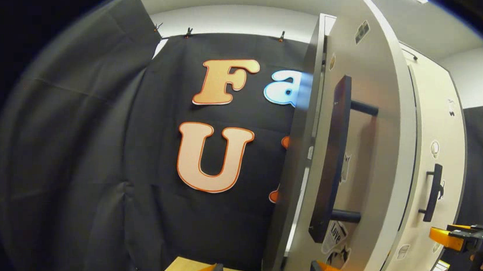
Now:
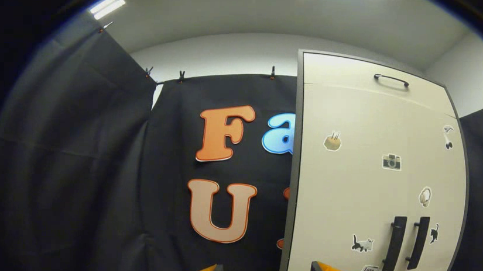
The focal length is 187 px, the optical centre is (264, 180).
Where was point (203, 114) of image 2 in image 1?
[206, 63]
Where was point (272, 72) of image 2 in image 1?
[281, 36]
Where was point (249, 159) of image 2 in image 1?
[248, 106]
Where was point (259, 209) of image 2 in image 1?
[254, 156]
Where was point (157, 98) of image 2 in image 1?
[159, 50]
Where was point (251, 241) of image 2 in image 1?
[241, 191]
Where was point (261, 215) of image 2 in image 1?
[256, 162]
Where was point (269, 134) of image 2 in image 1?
[272, 86]
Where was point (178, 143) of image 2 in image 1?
[175, 88]
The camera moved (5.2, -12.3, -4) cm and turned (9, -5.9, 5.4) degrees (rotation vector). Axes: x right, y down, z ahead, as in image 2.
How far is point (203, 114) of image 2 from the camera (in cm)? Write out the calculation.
Same point in image 1: (206, 63)
Lens distortion: too large to triangulate
Depth ≈ 86.7 cm
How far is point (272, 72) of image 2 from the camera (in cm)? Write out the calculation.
Same point in image 1: (281, 36)
Lens distortion: too large to triangulate
Depth ≈ 91.1 cm
